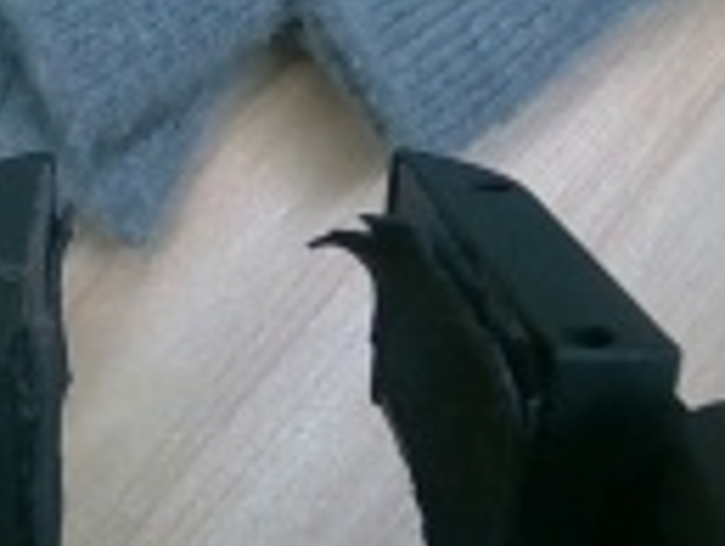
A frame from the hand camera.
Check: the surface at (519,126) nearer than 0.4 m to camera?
yes
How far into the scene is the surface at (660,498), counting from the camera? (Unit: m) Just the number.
0.081
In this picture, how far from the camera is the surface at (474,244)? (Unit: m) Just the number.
0.096
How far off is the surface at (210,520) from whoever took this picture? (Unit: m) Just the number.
0.158
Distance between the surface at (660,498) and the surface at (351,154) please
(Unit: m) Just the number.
0.096
